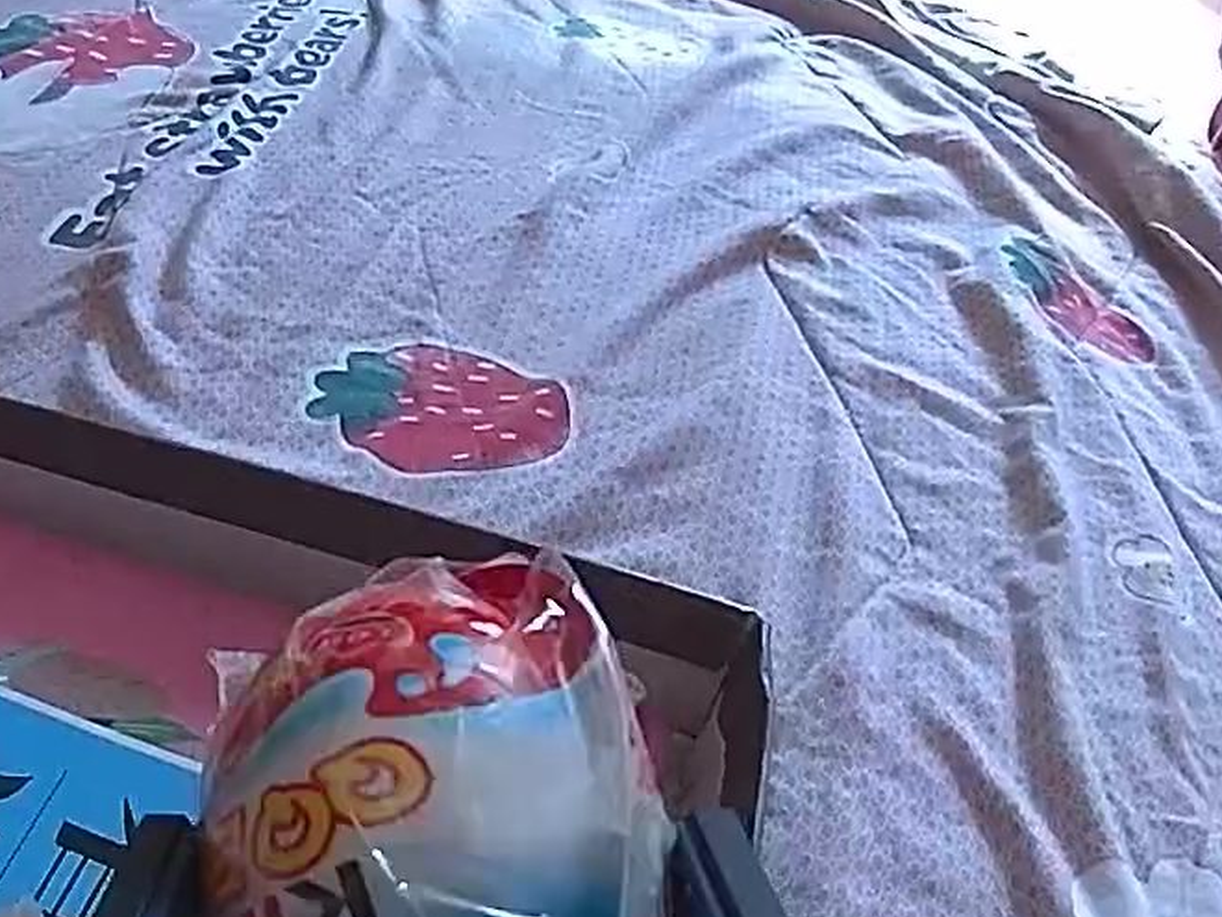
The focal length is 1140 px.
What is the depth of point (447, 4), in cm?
53.1
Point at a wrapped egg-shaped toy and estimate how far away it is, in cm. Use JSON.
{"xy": [441, 886], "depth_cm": 9.2}
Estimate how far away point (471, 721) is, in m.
0.101
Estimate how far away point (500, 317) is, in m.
0.352
